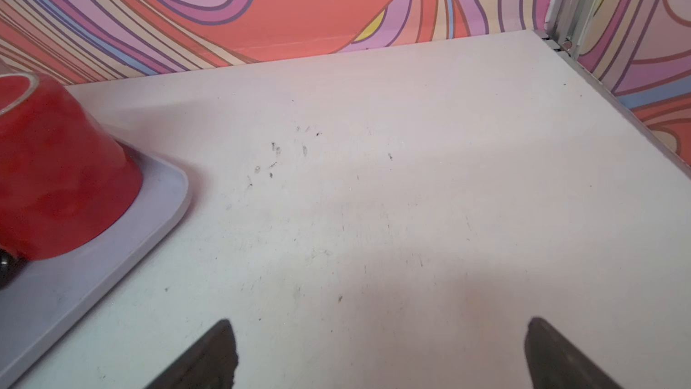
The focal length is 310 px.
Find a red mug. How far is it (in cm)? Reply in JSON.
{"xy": [47, 179], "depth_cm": 18.1}
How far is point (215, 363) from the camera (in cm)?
8.2
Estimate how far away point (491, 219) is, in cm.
20.3
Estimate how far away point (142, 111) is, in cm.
32.3
